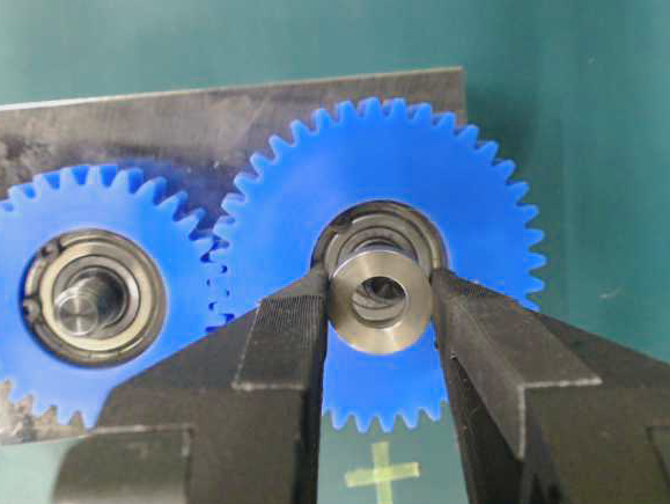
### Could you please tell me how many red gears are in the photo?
There are two gears in view, but they are blue rather than red.

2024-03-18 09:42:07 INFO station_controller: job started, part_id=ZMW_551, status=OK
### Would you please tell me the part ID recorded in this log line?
ZMW_551

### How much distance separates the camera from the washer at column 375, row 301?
0.170 meters.

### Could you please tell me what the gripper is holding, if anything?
A silver metal ring

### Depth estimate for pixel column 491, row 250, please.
0.181 meters.

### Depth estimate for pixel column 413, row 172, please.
0.176 meters.

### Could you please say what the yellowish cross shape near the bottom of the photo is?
It is a cross-shaped marking that looks like strips of tape on the green surface.

